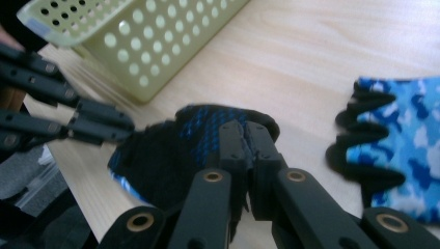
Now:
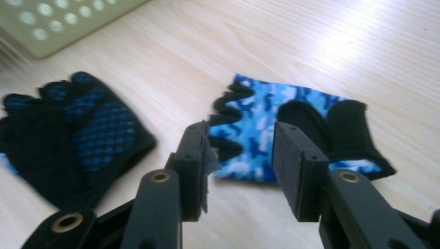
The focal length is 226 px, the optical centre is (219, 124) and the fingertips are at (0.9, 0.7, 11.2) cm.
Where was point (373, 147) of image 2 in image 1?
out of view
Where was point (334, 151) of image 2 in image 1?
out of view
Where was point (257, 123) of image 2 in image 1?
[414, 138]
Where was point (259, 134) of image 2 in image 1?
[424, 153]
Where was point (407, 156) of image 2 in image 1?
out of view
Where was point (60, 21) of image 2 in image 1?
[158, 63]
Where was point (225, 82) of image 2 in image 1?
[343, 90]
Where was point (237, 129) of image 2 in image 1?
[386, 149]
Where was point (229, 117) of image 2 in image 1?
[368, 135]
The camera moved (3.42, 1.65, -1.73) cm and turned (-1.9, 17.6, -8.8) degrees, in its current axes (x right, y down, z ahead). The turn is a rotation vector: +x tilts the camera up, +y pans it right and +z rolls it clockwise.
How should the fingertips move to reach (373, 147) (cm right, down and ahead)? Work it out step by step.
Same point in image 1: out of view, so can't triangulate
Estimated depth ≈ 14.8 cm
Right of the camera = (x - centre x) × depth / focal length = (373 - 219) × 14.8 / 226 = 10.1 cm
Down from the camera = (y - centre y) × depth / focal length = (147 - 124) × 14.8 / 226 = 1.5 cm
From the fingertips = (right, down, depth) - fingertips = (10.1, 1.5, 14.8) - (0.9, 0.7, 11.2) = (9.2, 0.8, 3.6) cm
Between the fingers? no
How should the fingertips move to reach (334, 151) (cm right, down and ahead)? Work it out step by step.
Same point in image 1: out of view, so can't triangulate
Estimated depth ≈ 15.0 cm
Right of the camera = (x - centre x) × depth / focal length = (334 - 219) × 15.0 / 226 = 7.6 cm
Down from the camera = (y - centre y) × depth / focal length = (151 - 124) × 15.0 / 226 = 1.8 cm
From the fingertips = (right, down, depth) - fingertips = (7.6, 1.8, 15.0) - (0.9, 0.7, 11.2) = (6.7, 1.1, 3.8) cm
Between the fingers? no
